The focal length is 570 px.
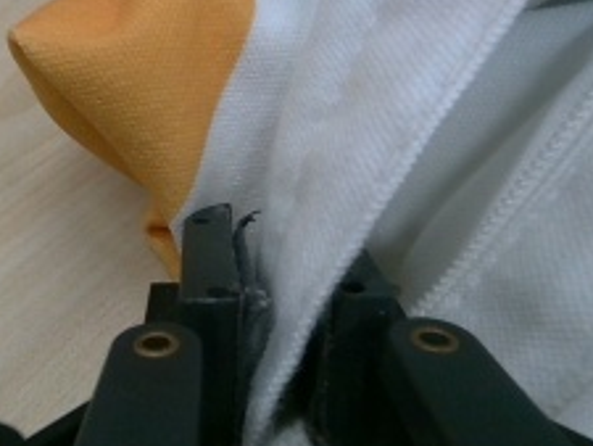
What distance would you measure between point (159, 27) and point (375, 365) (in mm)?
82

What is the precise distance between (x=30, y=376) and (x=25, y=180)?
0.053 meters

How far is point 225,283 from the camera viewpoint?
0.260ft

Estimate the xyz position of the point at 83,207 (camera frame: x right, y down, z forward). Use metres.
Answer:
(-0.057, -0.004, 0.146)

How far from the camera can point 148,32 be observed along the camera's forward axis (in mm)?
117

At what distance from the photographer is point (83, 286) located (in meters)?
0.137

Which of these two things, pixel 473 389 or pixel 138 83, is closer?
pixel 473 389

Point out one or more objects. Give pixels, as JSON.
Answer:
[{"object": "bag", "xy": [499, 159]}]

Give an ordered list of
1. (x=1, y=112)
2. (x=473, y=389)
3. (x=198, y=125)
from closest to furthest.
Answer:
(x=473, y=389), (x=198, y=125), (x=1, y=112)

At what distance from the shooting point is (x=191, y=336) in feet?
0.229

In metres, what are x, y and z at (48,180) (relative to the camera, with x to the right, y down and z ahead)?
(-0.067, -0.011, 0.148)

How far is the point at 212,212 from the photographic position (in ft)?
0.337

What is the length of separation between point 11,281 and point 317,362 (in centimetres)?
9.0

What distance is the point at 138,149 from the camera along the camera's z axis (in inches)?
4.01

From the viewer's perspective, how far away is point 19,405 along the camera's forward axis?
12.2cm

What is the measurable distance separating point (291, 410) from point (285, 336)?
11 millimetres

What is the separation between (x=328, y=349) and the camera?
8.0cm
